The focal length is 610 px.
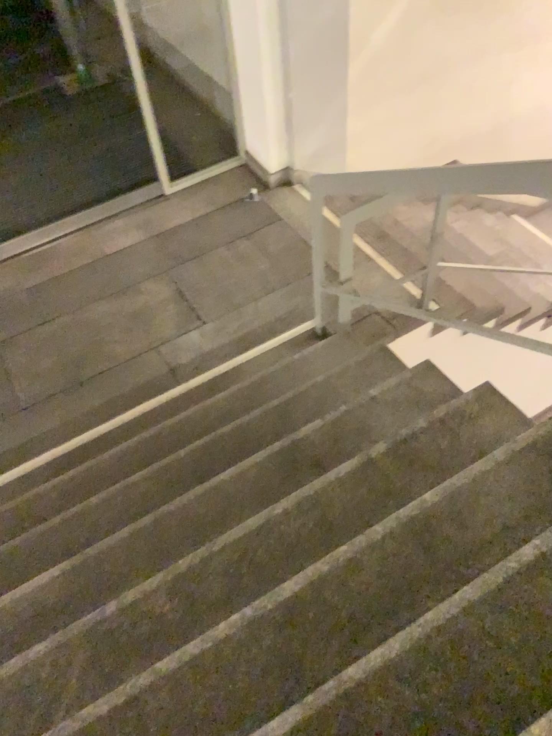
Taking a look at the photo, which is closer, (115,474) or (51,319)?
(115,474)

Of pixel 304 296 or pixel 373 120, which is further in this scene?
pixel 373 120

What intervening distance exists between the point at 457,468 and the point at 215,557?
0.81 meters

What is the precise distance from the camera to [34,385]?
3389 millimetres

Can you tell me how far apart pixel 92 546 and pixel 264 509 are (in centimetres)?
64

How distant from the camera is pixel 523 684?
4.16 ft

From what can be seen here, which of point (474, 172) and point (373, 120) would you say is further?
point (373, 120)

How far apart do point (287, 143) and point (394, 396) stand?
2.39 metres

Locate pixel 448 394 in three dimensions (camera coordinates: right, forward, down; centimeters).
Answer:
(66, 231, 13)

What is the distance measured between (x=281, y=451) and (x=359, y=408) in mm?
363

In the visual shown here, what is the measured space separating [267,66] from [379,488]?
290 cm

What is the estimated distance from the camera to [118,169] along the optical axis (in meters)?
4.77

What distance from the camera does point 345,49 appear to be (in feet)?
12.6

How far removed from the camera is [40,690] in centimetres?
167

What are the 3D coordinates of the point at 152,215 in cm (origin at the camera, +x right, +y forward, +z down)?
(-86, 429, -102)

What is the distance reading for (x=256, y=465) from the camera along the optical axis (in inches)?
91.3

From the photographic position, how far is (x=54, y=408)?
3264mm

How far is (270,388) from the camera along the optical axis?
285 cm

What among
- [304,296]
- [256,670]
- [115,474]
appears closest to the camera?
[256,670]

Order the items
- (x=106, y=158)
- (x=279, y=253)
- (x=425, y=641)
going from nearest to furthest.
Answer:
(x=425, y=641)
(x=279, y=253)
(x=106, y=158)

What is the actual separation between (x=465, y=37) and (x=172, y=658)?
445 cm

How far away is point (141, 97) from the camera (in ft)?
12.7

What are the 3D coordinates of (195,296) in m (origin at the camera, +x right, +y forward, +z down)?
(-0.49, 3.75, -0.39)
